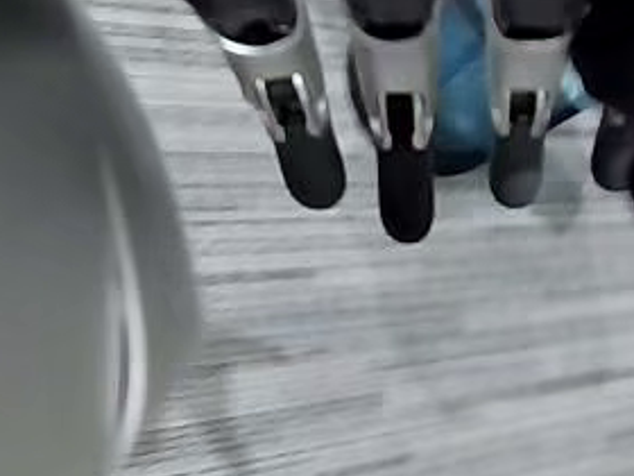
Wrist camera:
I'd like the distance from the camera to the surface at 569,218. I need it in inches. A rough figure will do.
30 in
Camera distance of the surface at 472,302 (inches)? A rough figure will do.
27 in
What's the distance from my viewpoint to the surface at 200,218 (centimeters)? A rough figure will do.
63 cm
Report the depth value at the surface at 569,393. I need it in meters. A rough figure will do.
0.70 m
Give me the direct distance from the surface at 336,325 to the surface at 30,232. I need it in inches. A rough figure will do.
19 in
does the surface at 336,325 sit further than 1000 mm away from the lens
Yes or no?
no
